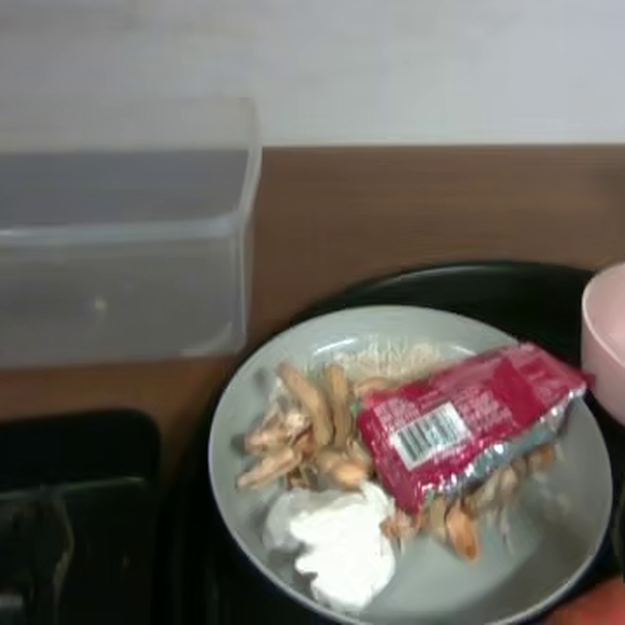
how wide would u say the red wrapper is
5.1 centimeters.
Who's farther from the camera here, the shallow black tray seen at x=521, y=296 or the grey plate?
The shallow black tray.
